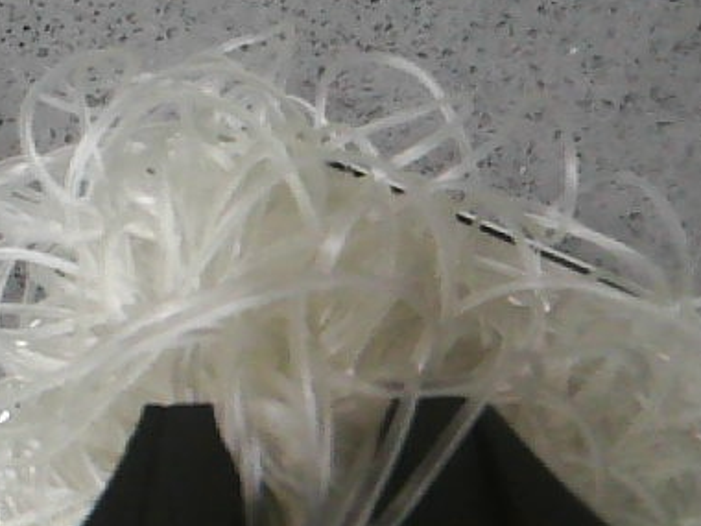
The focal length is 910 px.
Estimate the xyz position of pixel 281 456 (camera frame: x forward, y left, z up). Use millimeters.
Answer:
(103, 8, -22)

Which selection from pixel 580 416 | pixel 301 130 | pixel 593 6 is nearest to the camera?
pixel 580 416

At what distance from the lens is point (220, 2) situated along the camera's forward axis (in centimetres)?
25.9

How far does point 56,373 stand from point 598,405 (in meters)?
0.09

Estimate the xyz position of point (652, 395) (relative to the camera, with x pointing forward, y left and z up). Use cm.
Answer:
(17.4, -5.6, -2.4)

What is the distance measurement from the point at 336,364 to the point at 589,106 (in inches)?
6.74

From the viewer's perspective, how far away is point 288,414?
0.349 ft

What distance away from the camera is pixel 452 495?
0.09m

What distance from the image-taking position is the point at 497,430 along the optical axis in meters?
0.10

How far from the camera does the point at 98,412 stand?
0.427 ft

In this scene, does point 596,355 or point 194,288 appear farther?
point 596,355

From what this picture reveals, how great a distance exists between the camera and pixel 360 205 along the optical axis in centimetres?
13.6

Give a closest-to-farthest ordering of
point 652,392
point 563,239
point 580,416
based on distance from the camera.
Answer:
point 580,416, point 652,392, point 563,239

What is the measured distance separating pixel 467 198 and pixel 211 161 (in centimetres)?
10.5

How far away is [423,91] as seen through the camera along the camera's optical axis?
0.838ft

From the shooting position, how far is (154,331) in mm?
126

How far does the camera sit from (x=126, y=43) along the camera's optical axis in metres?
0.25

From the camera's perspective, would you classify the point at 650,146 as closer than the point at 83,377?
No

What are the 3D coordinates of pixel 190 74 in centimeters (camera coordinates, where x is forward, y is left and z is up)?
(24.3, 4.3, 5.1)

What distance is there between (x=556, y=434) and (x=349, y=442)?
39 millimetres

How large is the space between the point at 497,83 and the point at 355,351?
16.0 cm

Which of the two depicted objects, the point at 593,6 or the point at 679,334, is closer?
the point at 679,334

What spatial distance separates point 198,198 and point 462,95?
0.13 meters
